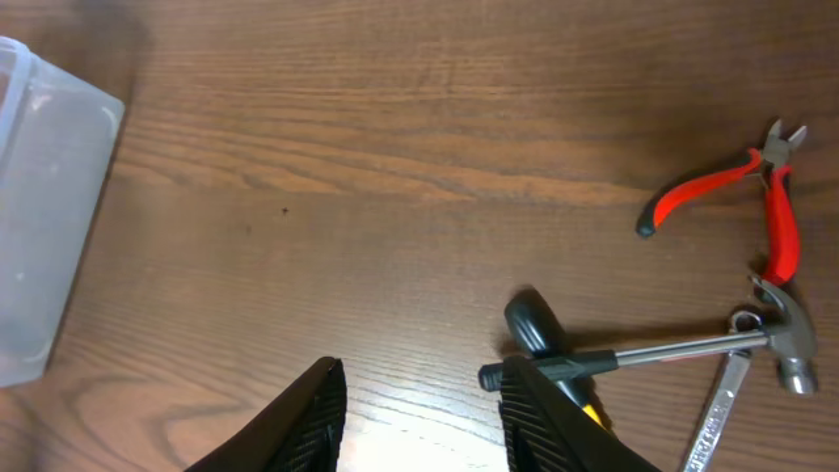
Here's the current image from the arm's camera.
Camera view: the pliers at <764, 161> left or right of the gripper? -> right
Estimate how much forward motion is left before the fingertips draw level with the hammer at <788, 336>. Roughly is fine. -> 5 inches
Relative to the gripper, is the container at <59, 113> on the left? -> yes
The hammer at <788, 336> right of the gripper? -> yes
Estimate the left/right move needed to align the gripper with the wrench at <743, 319>. Roughly is fine. -> right by 8 inches
How far should I advance the hand so its fingertips are level with the wrench at <743, 319>? Roughly is fine. -> 5 inches
Is the pliers at <764, 161> still farther away than 3 inches along the line the tool tip is pointing? -> yes
